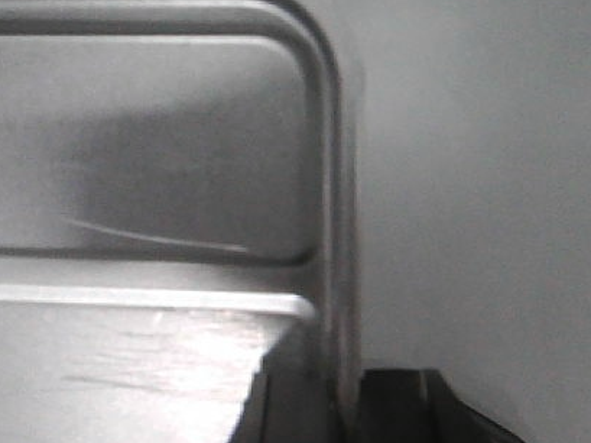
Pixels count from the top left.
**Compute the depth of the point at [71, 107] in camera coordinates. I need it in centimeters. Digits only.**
13.7

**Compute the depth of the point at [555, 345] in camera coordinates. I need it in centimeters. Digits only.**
99.4

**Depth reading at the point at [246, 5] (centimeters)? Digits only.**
12.2

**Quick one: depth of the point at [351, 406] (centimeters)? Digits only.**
10.5

